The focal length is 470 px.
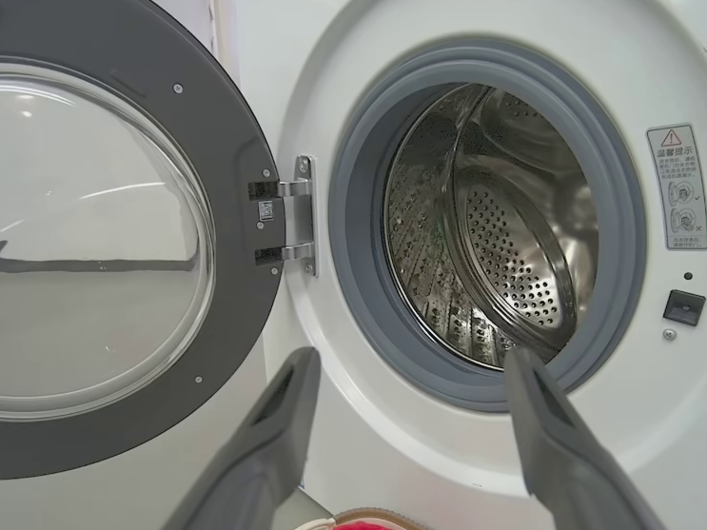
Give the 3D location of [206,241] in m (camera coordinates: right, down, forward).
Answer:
(-0.146, -0.023, 0.479)

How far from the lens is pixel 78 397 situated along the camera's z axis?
0.450m

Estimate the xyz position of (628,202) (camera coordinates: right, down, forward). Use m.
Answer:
(0.189, -0.044, 0.306)

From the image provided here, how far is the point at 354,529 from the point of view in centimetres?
48.9

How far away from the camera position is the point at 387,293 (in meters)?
0.565

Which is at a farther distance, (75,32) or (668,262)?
(75,32)

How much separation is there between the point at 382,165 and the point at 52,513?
0.709 m

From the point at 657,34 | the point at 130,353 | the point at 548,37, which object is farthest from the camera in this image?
the point at 130,353

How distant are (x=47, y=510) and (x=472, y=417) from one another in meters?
0.675

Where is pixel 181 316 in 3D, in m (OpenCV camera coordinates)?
(-0.175, 0.053, 0.485)

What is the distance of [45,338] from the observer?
16.48 inches

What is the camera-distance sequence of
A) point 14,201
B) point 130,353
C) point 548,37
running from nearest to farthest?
1. point 548,37
2. point 14,201
3. point 130,353

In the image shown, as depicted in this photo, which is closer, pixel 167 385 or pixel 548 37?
pixel 548 37

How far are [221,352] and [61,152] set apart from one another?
0.247 metres

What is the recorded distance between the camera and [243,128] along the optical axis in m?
0.479

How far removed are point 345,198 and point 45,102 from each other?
0.269 m

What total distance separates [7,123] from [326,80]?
271 mm

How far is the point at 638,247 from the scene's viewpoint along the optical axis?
310 mm

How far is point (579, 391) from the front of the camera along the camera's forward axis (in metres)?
0.364

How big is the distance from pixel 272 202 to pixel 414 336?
0.221 metres

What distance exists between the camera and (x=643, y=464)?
0.321m

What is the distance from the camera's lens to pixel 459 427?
1.541 ft

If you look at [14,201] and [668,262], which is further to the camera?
[14,201]
